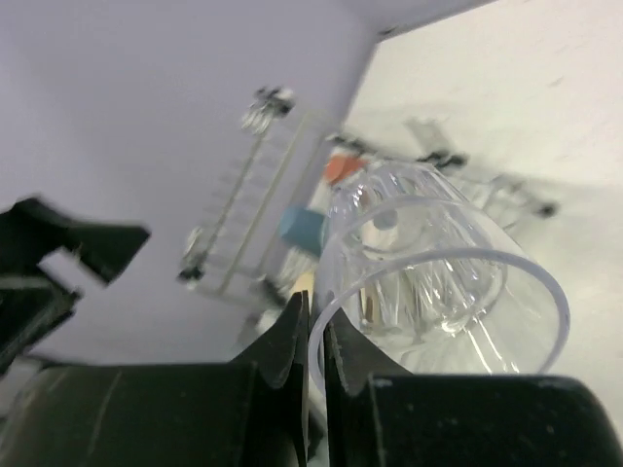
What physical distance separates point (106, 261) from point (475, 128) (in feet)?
1.583

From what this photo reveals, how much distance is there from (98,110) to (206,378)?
783mm

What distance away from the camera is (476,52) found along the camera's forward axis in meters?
0.582

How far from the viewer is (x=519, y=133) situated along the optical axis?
1.537 ft

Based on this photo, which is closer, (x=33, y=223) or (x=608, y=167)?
(x=33, y=223)

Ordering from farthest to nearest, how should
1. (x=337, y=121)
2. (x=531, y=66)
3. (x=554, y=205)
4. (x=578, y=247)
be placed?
(x=337, y=121) → (x=531, y=66) → (x=554, y=205) → (x=578, y=247)

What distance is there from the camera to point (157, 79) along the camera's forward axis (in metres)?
0.703

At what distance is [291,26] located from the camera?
2.572 ft

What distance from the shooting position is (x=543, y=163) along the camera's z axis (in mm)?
429

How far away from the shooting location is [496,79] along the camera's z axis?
0.529m

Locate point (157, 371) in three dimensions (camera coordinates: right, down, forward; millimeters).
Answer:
(-15, 12, 36)

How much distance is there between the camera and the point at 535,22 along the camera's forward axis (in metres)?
0.505

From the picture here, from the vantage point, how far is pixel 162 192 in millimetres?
756

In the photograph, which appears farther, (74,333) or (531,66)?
(74,333)

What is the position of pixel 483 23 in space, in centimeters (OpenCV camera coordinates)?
(25.6, -33.7, 59.1)

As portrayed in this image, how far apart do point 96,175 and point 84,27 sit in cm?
24.7

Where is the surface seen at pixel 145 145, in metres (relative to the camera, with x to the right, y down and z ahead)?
(-0.330, -0.179, 0.722)

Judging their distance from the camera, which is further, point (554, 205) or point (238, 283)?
point (238, 283)

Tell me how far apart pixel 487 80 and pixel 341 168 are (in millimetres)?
248

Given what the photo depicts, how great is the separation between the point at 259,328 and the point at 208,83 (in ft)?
1.706

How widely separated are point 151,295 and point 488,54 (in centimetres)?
75.4

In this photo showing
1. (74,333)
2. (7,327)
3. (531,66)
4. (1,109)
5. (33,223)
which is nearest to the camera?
(7,327)

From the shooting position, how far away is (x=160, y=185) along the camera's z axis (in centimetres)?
75.1
